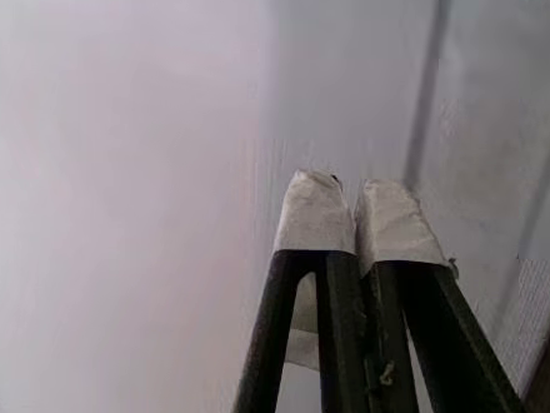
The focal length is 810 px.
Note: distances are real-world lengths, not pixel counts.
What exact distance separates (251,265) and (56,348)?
0.390 metres

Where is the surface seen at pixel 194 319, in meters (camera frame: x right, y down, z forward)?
(-0.067, 0.094, 0.677)

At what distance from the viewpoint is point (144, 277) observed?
2.255 ft

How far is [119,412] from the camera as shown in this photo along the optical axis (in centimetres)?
86.9

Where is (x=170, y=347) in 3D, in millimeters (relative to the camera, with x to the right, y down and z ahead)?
(-93, 125, 724)

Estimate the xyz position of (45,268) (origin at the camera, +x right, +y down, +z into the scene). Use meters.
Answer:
(-0.225, 0.061, 0.801)

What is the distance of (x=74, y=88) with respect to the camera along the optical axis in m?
0.608

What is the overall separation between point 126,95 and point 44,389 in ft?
1.739

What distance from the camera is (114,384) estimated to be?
0.844m

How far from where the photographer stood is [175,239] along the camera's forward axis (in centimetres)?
63.1

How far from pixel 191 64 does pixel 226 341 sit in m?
0.246

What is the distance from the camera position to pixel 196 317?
26.54 inches

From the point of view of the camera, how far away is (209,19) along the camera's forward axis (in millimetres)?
483

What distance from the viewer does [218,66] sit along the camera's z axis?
0.499 m

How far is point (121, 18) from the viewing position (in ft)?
1.744
